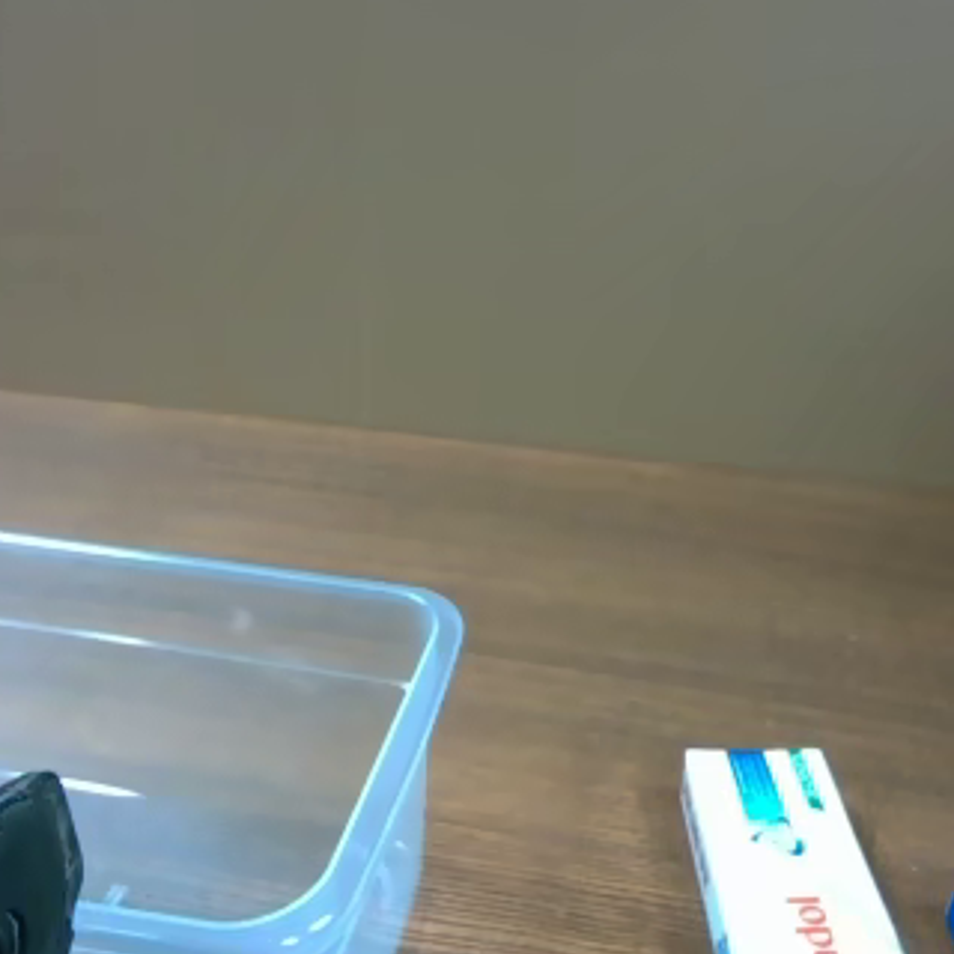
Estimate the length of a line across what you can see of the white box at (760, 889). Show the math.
True span ≈ 5.4 cm
Endpoints: (703, 902), (866, 867)
Span in pixels = √((866 - 703)² + (902 - 867)²) = 167 px
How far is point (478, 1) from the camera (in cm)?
52.9
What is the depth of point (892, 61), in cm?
51.7
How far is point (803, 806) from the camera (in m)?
0.33
